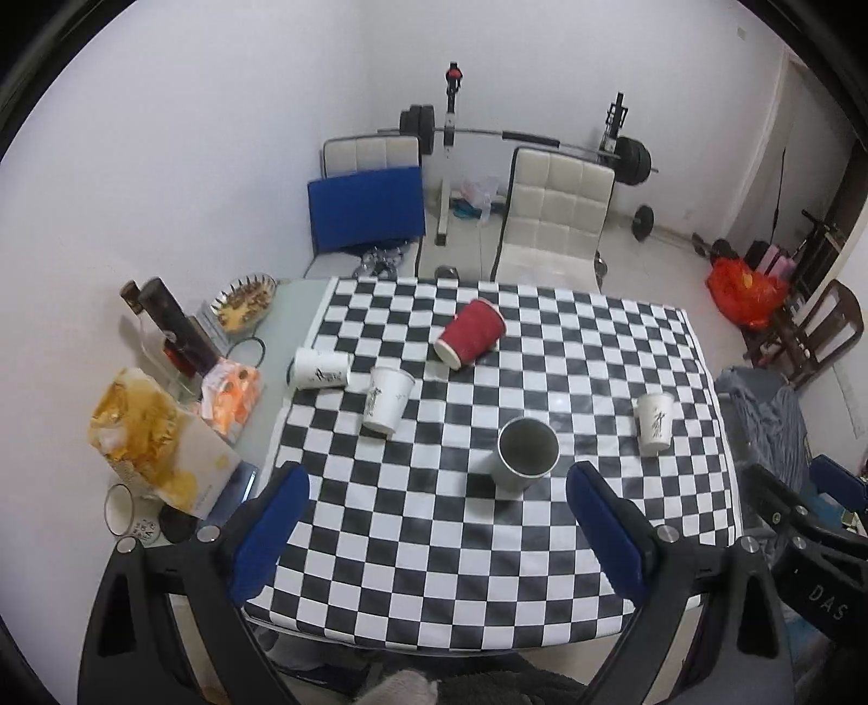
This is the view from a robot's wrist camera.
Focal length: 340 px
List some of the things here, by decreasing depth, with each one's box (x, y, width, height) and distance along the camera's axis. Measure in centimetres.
1. barbell: [379, 104, 278, 81], 142.9 cm
2. blue board: [308, 166, 117, 87], 116.7 cm
3. white chair: [491, 147, 123, 146], 111.2 cm
4. snack bowl: [210, 273, 67, 65], 66.5 cm
5. red paper cup: [433, 298, 73, 72], 55.9 cm
6. white paper cup: [292, 348, 61, 41], 52.1 cm
7. white paper cup: [362, 367, 53, 68], 49.9 cm
8. white paper cup: [637, 393, 37, 60], 48.0 cm
9. gray metal cup: [482, 416, 78, 76], 44.6 cm
10. dark glass bottle: [138, 278, 81, 99], 36.9 cm

